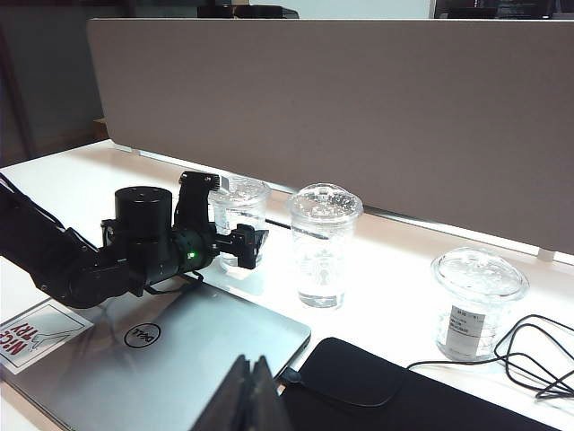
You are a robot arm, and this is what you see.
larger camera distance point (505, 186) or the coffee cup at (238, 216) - point (505, 186)
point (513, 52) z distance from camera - 56.5 cm
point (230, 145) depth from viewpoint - 93.9 cm
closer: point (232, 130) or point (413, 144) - point (413, 144)
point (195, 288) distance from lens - 56.0 cm
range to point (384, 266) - 63.9 cm
